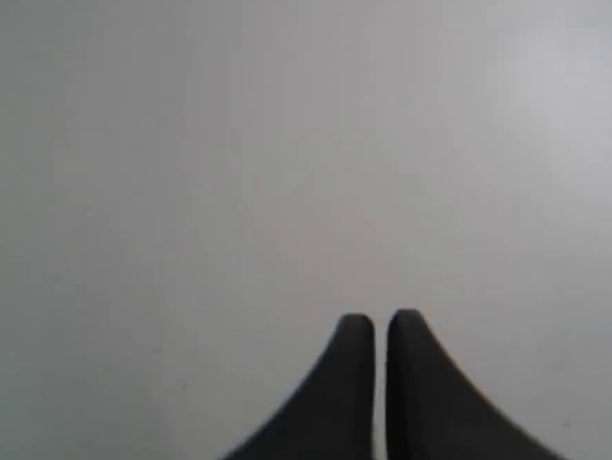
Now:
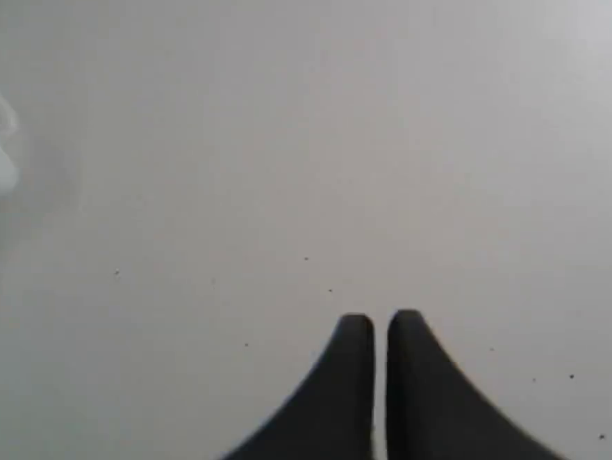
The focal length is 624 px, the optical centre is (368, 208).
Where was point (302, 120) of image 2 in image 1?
[163, 195]
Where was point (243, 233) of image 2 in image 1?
[90, 318]
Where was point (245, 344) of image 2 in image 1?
[84, 443]
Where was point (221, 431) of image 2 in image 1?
out of view
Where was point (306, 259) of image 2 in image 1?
[159, 348]
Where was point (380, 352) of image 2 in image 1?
on the gripper
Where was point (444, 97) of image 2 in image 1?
[317, 175]
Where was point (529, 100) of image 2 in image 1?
[406, 181]
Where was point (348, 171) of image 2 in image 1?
[210, 252]
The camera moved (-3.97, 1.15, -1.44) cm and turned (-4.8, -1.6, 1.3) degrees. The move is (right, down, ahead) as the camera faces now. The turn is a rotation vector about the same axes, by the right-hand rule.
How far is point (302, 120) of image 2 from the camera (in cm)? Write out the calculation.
Match in image 1: (163, 195)
Lens distortion: small
With the camera's turn undone = (163, 195) rotated by (4.8, 1.6, -1.3) degrees = (180, 147)
Disparity in x = 180 - 302 = -122 px
Pixels from centre = 180 - 368 = -188 px
Depth = (focal length * move right - pixels from centre * move ahead) / disparity = (624 * (-3.97) - (-188) * (-1.44)) / (-122) = (-2477.28 - 270.72) / (-122) = -2748 / (-122) = 22.5 cm
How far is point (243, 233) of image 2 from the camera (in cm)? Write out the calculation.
Match in image 1: (90, 318)
Lens distortion: small
With the camera's turn undone = (90, 318) rotated by (4.8, 1.6, -1.3) degrees = (116, 270)
Disparity in x = 116 - 243 = -127 px
Pixels from centre = 116 - 368 = -252 px
Depth = (focal length * move right - pixels from centre * move ahead) / disparity = (624 * (-3.97) - (-252) * (-1.44)) / (-127) = (-2477.28 - 362.88) / (-127) = -2840.16 / (-127) = 22.4 cm
